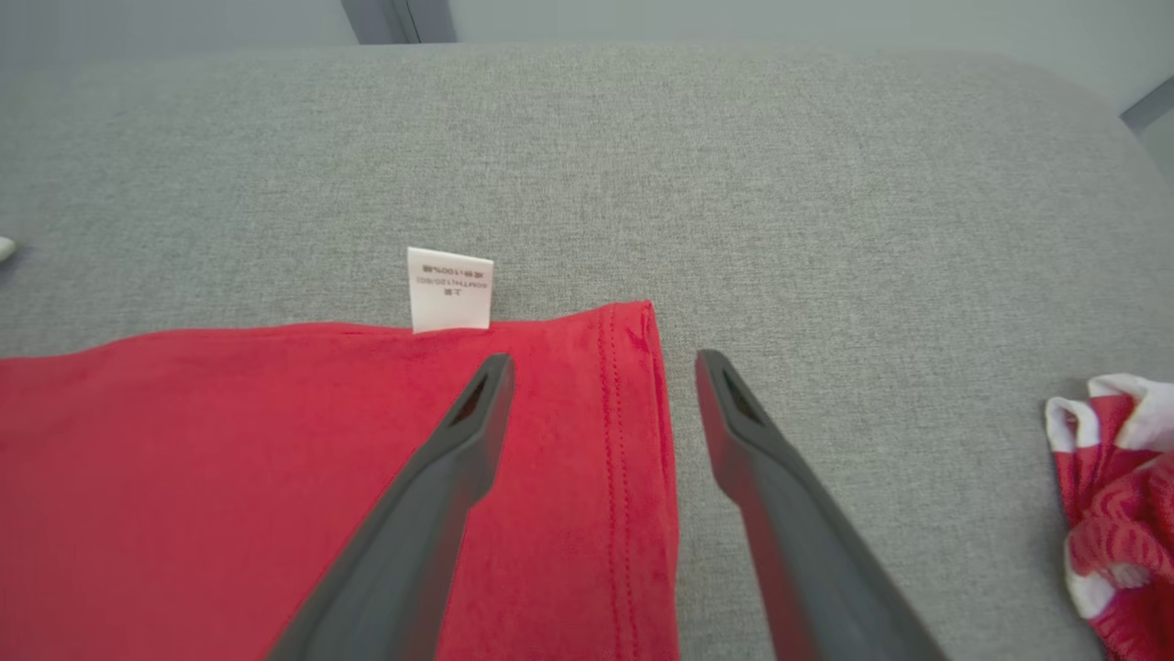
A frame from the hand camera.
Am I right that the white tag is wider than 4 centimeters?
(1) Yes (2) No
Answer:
(2) No
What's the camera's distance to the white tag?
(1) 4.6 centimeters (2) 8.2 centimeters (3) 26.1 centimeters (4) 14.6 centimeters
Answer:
(4) 14.6 centimeters
